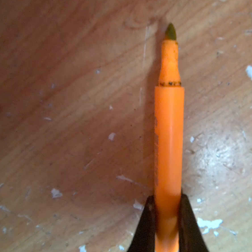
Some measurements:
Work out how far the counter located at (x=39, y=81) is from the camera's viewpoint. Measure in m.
The camera is 0.09 m from the counter located at (x=39, y=81).
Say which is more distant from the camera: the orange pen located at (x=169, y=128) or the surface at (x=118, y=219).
the surface at (x=118, y=219)
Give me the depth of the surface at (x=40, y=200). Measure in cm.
Roughly 11 cm.
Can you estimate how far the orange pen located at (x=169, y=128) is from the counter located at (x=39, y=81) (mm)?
About 73 mm apart.
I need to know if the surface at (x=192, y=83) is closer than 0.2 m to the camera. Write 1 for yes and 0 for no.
1
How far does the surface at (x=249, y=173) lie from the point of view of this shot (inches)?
3 in, roughly.
